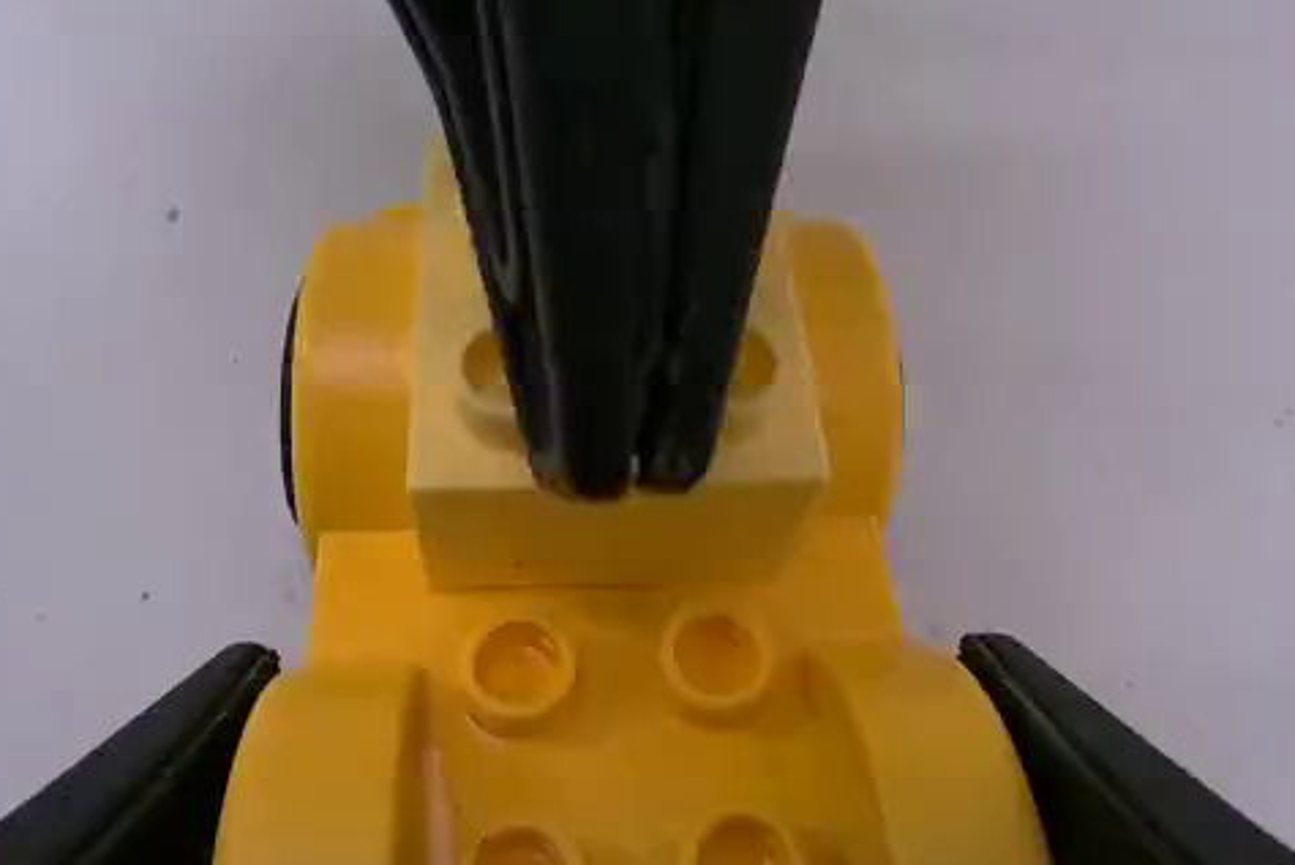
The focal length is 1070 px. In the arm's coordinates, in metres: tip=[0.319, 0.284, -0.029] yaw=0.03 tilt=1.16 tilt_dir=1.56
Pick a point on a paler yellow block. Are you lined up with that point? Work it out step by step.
Paler yellow block: pixel (620, 533)
Where the gripper would land, going straight down: (629, 702)
Offset right in the image ≈ -0.002 m
Offset up in the image ≈ 0.007 m
Image right, in the arm's axes = (cos(yaw), sin(yaw)) = (cos(0.03), sin(0.03)) = (1.000, 0.030)
Image up, in the arm's axes = (-sin(yaw), cos(yaw)) = (-0.030, 1.000)
Move = offset right * image right + offset up * image up = -0.002 * (1.000, 0.030) + 0.007 * (-0.030, 1.000) = (-0.002, 0.007) m
New position = tip + move = (0.319, 0.284) + (-0.002, 0.007) = (0.317, 0.291) m
Length of the move = sqrt((-0.002)^2 + 0.007^2) = 0.007 m
Lined up (within 0.02 m)? 0.007 < 0.02, so yes
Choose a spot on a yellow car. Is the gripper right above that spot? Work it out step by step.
Yellow car: pixel (620, 669)
Where the gripper would land, going straight down: (629, 702)
Offset right in the image ≈ -0.001 m
Offset up in the image ≈ -0.001 m
Image right, in the arm's axes = (cos(yaw), sin(yaw)) = (cos(0.03), sin(0.03)) = (1.000, 0.030)
Image up, in the arm's axes = (-sin(yaw), cos(yaw)) = (-0.030, 1.000)
Move = offset right * image right + offset up * image up = -0.001 * (1.000, 0.030) + (-0.001) * (-0.030, 1.000) = (-0.001, -0.001) m
New position = tip + move = (0.319, 0.284) + (-0.001, -0.001) = (0.318, 0.283) m
Length of the move = sqrt((-0.001)^2 + (-0.001)^2) = 0.001 m
Lined up (within 0.02 m)? 0.001 < 0.02, so yes
